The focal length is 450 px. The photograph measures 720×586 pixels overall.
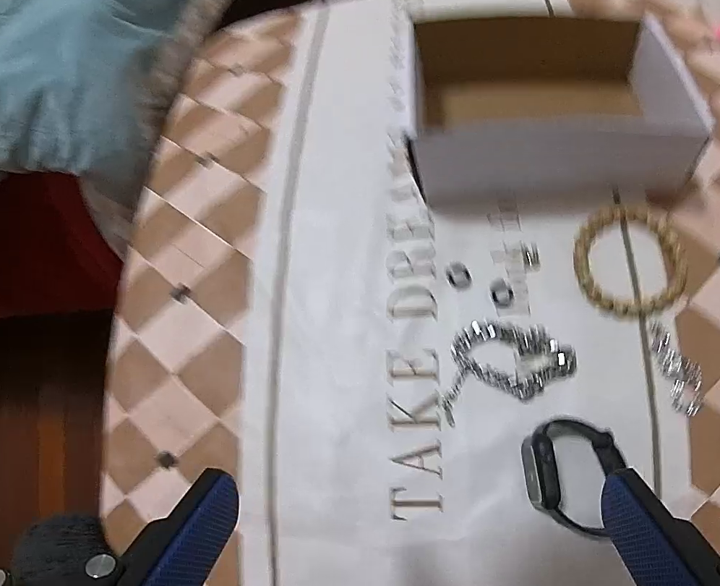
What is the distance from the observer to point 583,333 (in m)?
0.227

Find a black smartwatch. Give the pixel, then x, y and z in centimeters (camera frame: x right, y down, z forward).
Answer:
(566,474), at (10.8, 9.5, 20.3)

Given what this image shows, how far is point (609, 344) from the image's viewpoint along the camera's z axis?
221 millimetres

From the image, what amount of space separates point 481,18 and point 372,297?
21.1cm

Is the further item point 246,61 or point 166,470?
point 246,61

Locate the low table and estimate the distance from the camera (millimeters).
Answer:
[183,315], 294 millimeters

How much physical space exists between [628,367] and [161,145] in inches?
16.19

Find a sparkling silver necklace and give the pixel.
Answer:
[515,362]

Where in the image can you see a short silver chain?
[678,372]

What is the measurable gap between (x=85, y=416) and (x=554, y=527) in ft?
3.133

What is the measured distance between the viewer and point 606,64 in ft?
0.897

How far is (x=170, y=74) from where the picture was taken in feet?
1.524

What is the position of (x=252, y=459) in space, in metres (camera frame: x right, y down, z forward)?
(-0.066, 0.097, 0.247)

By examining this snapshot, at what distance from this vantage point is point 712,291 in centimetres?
21.4

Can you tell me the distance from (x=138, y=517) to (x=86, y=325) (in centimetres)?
80.5

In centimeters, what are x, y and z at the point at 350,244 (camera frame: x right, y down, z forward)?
(-0.6, -3.1, 28.1)

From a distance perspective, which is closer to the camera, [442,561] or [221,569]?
[442,561]

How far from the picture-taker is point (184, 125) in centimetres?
37.0

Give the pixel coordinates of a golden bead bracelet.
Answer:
[629,265]

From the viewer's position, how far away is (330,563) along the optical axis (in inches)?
8.48

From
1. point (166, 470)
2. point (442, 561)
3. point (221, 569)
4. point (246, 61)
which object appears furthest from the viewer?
point (246, 61)

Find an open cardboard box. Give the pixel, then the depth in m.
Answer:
(551, 155), 0.237 m

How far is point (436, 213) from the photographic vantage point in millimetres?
275
